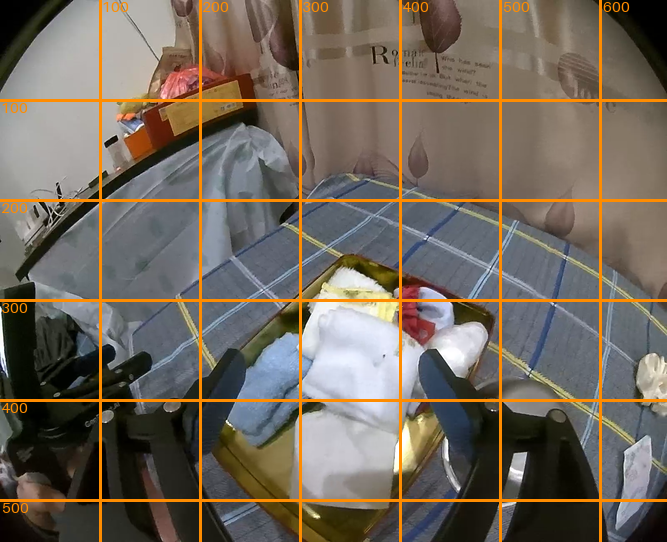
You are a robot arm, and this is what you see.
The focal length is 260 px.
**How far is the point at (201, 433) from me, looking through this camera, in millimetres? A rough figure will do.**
62

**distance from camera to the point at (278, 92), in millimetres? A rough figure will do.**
408

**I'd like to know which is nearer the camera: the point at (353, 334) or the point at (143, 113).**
point at (353, 334)

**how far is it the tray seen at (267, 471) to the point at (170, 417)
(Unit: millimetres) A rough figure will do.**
161

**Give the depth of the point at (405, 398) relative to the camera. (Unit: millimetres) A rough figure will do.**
146

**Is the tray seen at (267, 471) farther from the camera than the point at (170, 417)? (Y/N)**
Y.

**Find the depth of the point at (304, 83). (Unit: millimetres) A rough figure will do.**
374

